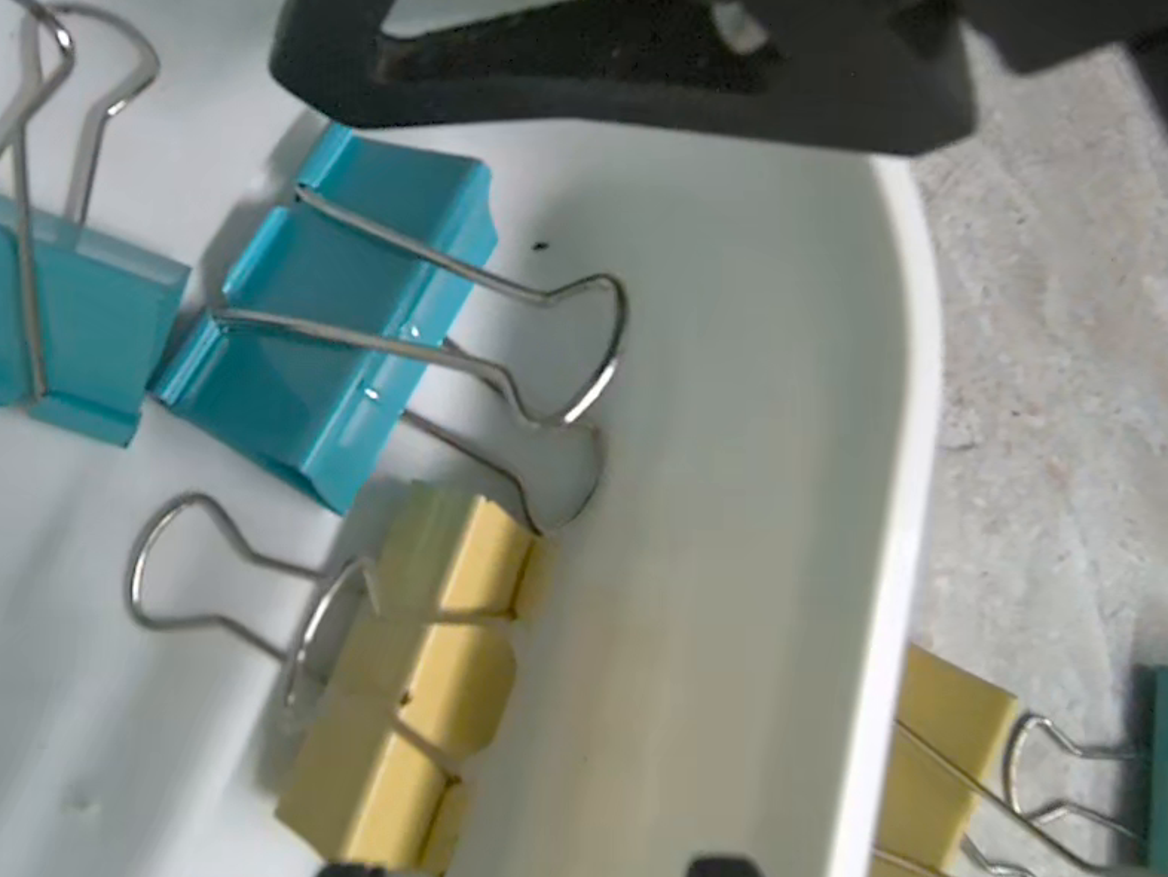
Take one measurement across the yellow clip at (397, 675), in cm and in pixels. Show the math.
Physical size ≈ 2.7 cm
Opposite edges: (339, 654), (502, 713)
Apparent size = √((502 − 339)² + (713 − 654)²) = 173 px
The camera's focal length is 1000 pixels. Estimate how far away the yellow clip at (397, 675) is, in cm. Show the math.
Distance = focal length × physical size / apparent size = 1000 × 2.7 / 173 = 15.6 cm
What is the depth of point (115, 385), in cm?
14.0
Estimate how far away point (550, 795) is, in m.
0.158
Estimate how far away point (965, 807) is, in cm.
16.7
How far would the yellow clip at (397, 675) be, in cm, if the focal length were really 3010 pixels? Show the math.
Distance = focal length × physical size / apparent size = 3010 × 2.7 / 173 = 47.0 cm
